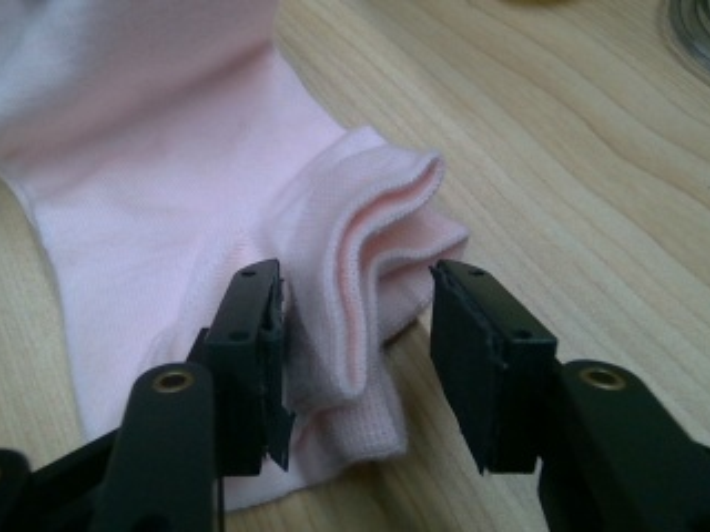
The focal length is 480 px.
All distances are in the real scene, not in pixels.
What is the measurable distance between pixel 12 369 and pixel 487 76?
5.99 inches

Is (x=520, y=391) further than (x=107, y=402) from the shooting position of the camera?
No

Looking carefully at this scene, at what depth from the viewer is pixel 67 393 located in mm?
102

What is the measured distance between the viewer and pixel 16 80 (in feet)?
0.307

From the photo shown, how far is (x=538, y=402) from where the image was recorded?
0.225ft

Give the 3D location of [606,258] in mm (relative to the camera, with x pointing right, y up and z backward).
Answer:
(63, 2, -126)

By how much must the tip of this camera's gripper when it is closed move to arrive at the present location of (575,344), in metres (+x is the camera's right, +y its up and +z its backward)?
(0.051, -0.012, -0.003)

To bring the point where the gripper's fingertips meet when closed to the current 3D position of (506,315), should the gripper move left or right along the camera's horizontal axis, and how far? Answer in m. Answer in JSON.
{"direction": "right", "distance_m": 0.022}

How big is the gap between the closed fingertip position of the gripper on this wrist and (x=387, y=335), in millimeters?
17

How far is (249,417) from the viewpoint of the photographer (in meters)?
0.065

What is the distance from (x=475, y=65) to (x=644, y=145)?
5.3 centimetres

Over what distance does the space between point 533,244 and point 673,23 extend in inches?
3.86

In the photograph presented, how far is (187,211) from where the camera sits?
108 millimetres

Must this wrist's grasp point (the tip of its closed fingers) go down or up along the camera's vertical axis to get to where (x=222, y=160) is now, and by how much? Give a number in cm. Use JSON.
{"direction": "up", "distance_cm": 3.3}

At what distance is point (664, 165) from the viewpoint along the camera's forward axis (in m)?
0.139

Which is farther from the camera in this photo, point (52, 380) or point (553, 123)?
point (553, 123)

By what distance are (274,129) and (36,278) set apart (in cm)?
7.0

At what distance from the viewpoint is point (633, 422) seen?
0.058 m

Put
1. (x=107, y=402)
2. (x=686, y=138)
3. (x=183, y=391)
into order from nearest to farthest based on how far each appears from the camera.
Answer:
(x=183, y=391)
(x=107, y=402)
(x=686, y=138)

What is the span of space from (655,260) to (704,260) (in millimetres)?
12

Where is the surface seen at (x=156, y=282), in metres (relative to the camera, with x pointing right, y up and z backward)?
(-0.042, -0.004, -0.099)

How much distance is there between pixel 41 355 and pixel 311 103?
0.306ft

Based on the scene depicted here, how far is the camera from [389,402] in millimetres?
85

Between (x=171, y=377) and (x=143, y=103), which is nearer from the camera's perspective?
(x=171, y=377)

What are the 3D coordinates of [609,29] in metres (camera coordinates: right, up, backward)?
(0.081, 0.076, -0.161)

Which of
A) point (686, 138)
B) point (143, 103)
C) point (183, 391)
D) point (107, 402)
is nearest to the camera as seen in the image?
point (183, 391)

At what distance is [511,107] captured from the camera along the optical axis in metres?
0.146
